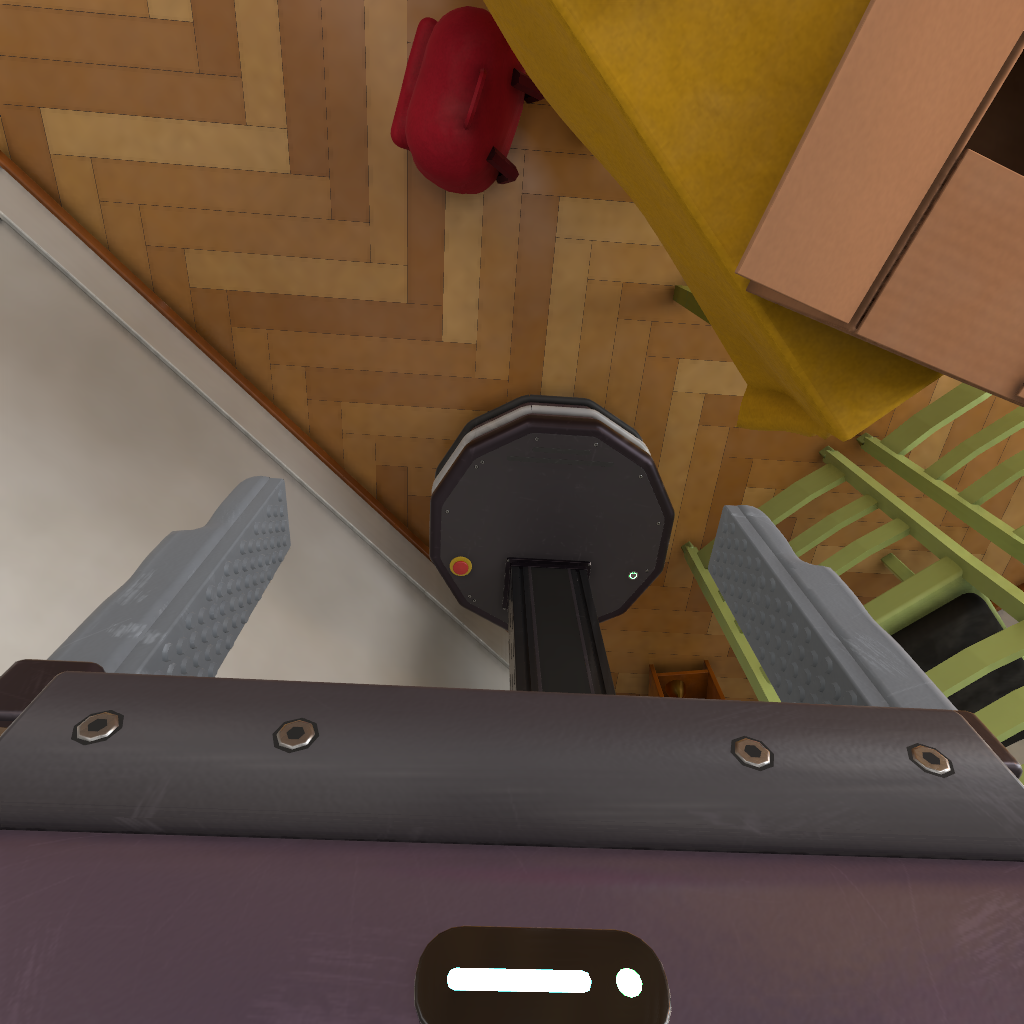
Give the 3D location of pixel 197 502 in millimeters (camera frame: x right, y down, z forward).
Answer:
(-532, -16, 1063)

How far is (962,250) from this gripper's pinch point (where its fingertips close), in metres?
0.449

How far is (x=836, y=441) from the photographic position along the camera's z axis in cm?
151.1

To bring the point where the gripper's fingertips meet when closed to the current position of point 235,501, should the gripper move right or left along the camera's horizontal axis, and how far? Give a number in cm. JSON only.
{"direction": "left", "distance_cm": 6.1}

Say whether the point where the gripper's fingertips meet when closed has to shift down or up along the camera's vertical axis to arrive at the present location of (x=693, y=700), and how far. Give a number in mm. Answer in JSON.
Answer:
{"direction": "down", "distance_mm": 20}

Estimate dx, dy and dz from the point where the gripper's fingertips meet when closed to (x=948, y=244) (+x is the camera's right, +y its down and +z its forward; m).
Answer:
(0.300, -0.186, 0.265)

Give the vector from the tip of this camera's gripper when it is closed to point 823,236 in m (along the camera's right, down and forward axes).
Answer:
(0.196, -0.175, 0.228)

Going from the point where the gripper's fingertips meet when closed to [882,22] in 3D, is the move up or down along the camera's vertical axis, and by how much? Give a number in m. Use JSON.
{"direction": "up", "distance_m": 0.257}

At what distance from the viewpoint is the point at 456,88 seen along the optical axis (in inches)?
33.76

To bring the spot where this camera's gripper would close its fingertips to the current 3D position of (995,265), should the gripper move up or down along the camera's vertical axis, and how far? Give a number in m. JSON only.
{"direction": "up", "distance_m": 0.174}

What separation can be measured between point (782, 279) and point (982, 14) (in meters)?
0.171

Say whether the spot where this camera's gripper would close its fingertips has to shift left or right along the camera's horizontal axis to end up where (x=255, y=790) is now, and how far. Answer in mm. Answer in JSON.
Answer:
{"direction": "left", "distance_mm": 23}

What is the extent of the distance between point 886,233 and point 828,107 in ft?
0.388

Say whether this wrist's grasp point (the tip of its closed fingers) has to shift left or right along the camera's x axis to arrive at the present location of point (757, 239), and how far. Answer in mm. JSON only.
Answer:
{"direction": "right", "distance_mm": 145}

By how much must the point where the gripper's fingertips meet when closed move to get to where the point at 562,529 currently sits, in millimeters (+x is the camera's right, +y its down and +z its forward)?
(107, 33, 1144)

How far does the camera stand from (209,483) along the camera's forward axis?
3.670 ft

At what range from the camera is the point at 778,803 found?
6.5cm

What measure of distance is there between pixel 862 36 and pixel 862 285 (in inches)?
6.18

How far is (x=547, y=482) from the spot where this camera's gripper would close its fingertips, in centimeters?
109.9

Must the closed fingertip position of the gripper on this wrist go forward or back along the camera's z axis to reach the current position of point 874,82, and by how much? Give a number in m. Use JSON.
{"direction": "forward", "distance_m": 0.181}
